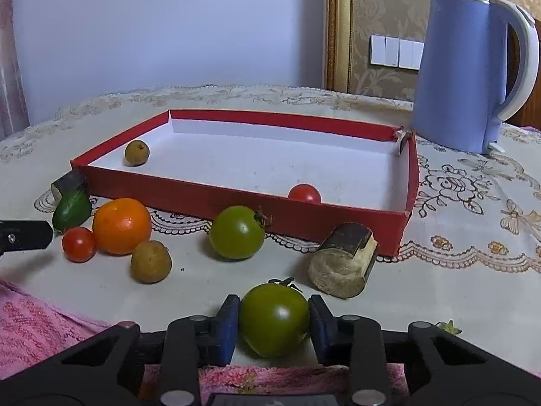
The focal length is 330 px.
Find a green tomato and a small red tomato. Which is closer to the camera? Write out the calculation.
Green tomato: at (273, 316), depth ≈ 13.6 cm
Small red tomato: at (77, 240), depth ≈ 19.9 cm
Compare the depths: 13.6 < 19.9
Answer: green tomato
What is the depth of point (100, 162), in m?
0.317
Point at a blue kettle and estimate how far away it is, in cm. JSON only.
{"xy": [462, 106], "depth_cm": 36.3}
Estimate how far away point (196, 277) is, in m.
0.197
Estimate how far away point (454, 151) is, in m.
0.390
